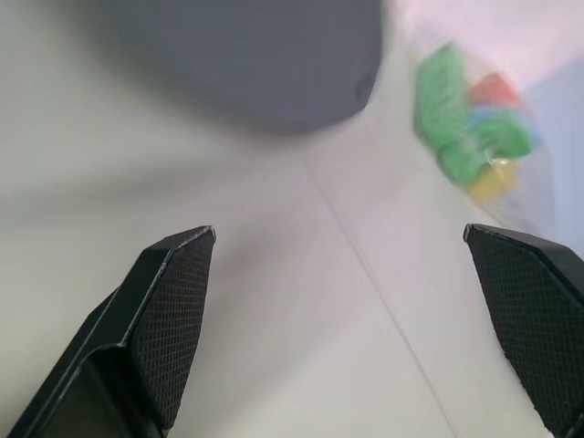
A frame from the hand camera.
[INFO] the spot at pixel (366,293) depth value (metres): 0.213
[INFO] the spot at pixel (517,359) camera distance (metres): 0.077
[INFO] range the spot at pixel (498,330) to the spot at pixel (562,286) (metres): 0.026
